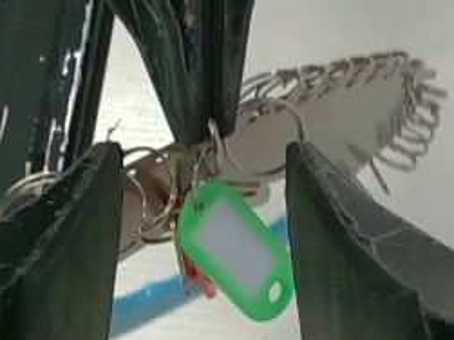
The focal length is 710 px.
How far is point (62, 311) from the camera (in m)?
0.08
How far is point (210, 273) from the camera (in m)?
0.18
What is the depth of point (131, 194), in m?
0.18
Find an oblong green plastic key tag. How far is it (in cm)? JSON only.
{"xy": [236, 255], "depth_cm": 18.6}
